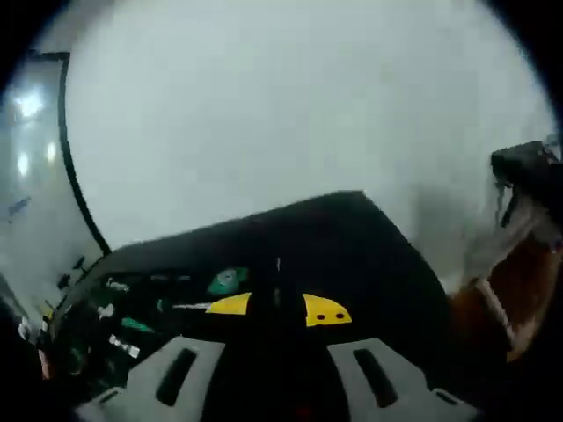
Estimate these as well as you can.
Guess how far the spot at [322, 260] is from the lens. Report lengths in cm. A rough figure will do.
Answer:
About 24 cm.
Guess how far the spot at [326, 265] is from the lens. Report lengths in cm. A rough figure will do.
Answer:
About 23 cm.
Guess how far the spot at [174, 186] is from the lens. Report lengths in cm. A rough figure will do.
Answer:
About 53 cm.
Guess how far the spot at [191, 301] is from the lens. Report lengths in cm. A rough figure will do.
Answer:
About 22 cm.
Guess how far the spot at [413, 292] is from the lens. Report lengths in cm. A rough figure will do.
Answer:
About 15 cm.
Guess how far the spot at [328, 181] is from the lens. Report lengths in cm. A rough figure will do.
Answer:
About 48 cm.
